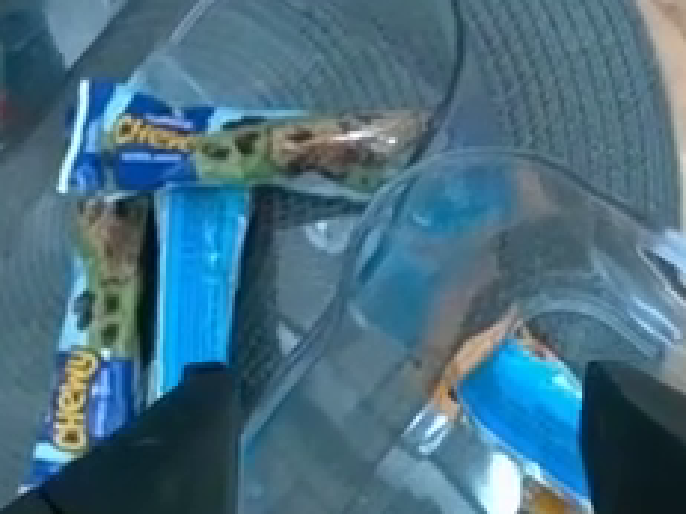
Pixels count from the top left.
depth to pixel [648, 265]: 0.280 meters.
pixel [500, 444] behind pixel [206, 402] (depth): 0.164 meters.
pixel [399, 473] camera range: 0.291 meters.
